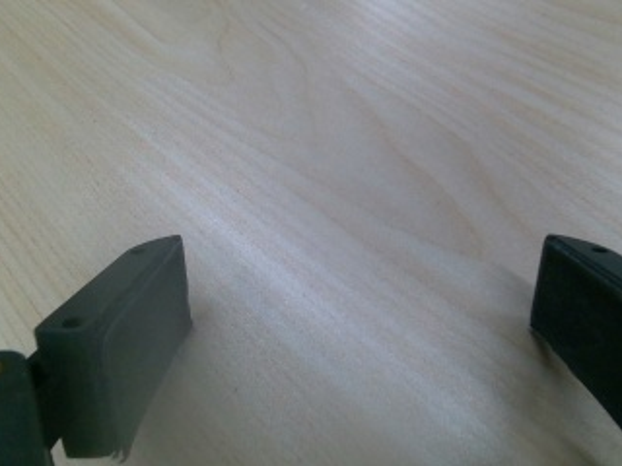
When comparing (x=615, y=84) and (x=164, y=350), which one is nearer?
(x=164, y=350)

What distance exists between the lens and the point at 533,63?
0.140 metres

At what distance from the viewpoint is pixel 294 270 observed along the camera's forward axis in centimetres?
10.8

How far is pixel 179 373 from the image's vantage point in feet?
0.319

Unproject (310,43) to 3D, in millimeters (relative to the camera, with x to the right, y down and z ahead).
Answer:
(0, -67, 148)

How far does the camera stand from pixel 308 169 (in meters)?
0.122

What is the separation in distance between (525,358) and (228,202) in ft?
0.277

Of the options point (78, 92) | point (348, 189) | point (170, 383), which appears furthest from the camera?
point (78, 92)

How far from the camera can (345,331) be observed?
0.100 metres

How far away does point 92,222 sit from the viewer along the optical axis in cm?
11.7

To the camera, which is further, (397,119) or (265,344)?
(397,119)

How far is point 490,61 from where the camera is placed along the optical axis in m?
0.141

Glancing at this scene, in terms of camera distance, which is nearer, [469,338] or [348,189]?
[469,338]

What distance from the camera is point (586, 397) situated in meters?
0.091

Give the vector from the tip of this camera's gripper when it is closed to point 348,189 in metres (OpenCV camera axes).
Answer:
(-0.001, -0.019, 0.007)

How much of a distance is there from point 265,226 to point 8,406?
0.071 m

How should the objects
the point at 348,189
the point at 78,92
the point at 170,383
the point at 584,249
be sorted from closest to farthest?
1. the point at 584,249
2. the point at 170,383
3. the point at 348,189
4. the point at 78,92

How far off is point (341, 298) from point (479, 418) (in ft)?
0.132

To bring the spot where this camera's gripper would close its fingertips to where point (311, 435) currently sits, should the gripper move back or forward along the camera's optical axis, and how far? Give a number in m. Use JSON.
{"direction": "back", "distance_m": 0.022}

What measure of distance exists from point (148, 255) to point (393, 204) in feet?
0.213

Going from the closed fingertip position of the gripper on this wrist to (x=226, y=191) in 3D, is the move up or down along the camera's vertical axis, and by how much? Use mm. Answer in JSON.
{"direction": "up", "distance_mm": 18}

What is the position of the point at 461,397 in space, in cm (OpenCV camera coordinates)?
(3.3, 3.6, 9.2)

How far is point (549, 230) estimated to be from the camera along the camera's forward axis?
11.0cm

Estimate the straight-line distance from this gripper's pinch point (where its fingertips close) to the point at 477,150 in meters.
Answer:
0.050

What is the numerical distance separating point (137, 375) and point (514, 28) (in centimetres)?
16.1

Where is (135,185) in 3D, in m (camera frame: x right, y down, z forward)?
(-0.050, -0.014, 0.122)

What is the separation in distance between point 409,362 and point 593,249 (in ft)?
0.147
